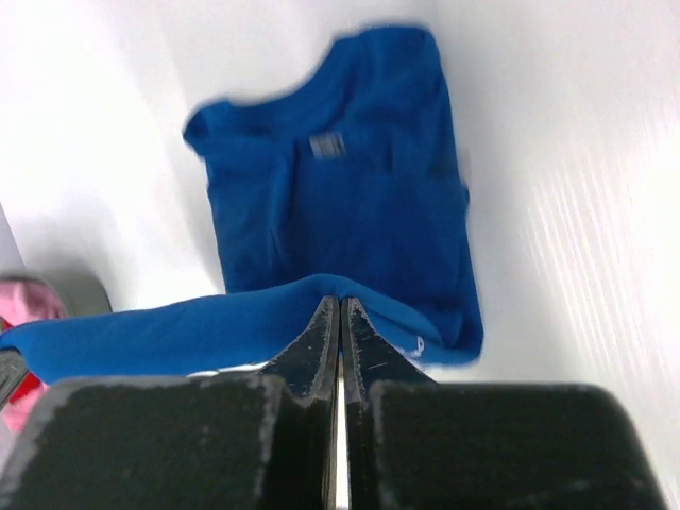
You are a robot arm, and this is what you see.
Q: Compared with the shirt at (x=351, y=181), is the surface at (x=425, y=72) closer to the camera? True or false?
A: true
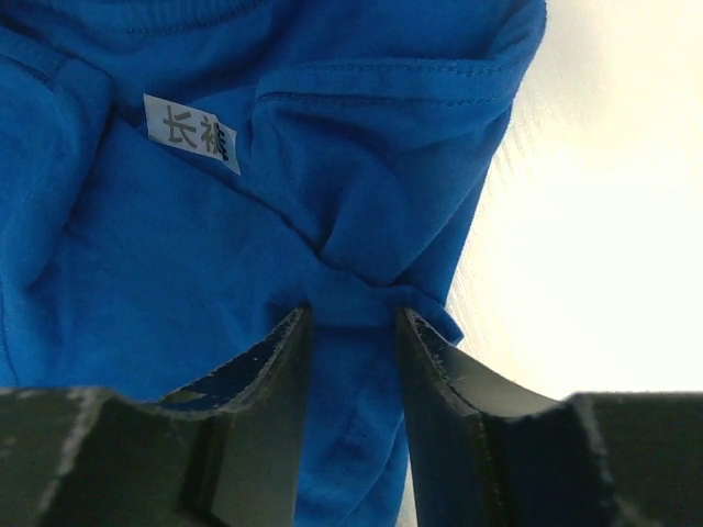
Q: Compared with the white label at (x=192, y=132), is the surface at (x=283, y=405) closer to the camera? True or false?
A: true
